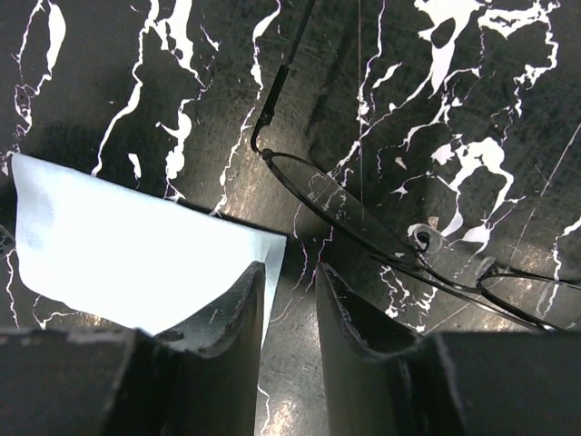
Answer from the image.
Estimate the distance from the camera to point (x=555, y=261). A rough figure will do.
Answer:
132 mm
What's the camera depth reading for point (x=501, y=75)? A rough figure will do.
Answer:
122 mm
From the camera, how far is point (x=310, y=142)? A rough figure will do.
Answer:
141 mm
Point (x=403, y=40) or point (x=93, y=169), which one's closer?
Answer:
Point (x=403, y=40)
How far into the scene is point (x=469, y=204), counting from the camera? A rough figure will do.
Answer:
134 mm
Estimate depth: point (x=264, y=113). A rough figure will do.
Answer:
141 mm
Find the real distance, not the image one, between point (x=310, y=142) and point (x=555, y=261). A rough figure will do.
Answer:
103 mm
